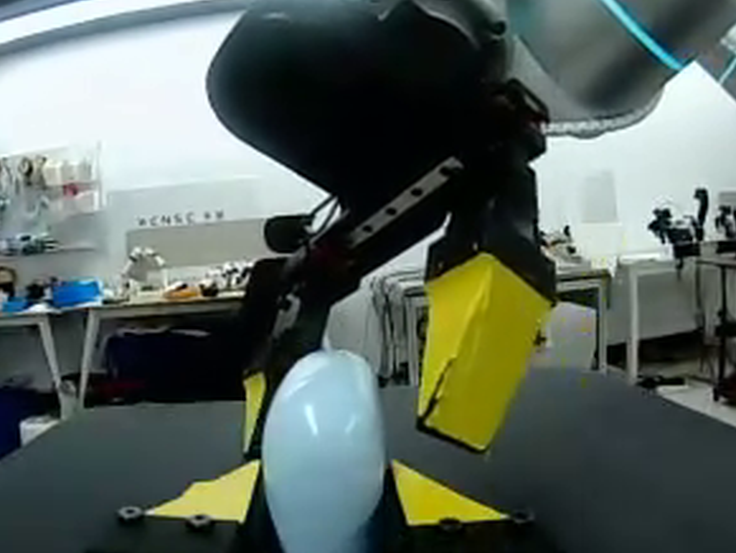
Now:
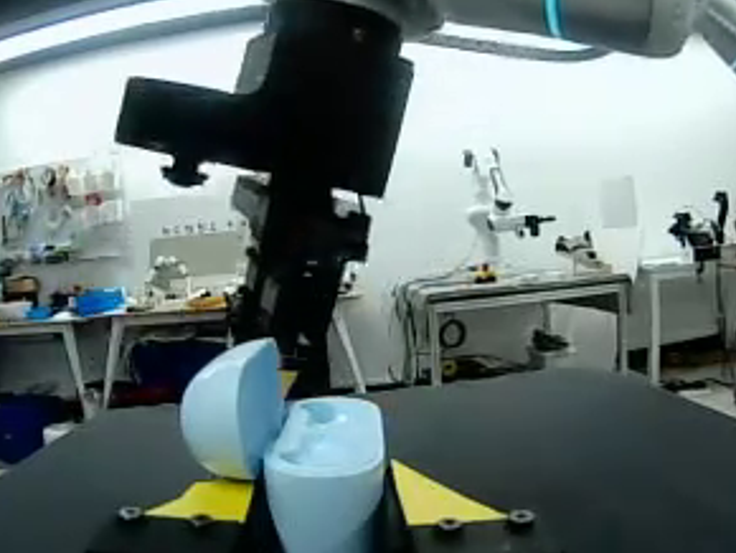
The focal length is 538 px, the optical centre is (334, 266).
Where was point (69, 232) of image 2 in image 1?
[46, 222]
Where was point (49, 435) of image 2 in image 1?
[26, 428]
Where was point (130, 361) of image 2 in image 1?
[106, 353]
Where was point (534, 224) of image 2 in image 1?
hidden
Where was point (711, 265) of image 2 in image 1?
[691, 261]
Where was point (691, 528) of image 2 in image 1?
[686, 539]
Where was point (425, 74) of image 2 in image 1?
hidden
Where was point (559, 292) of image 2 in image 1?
hidden
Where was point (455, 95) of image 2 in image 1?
hidden
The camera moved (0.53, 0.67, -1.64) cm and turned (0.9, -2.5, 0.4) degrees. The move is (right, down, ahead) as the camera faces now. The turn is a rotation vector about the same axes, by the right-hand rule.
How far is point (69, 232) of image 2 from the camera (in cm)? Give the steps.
Match in image 1: (46, 222)
Lens distortion: too large to triangulate
Estimated depth ≈ 309.4 cm
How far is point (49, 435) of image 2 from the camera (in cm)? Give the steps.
Match in image 1: (26, 428)
Lens distortion: too large to triangulate
Estimated depth ≈ 231.9 cm
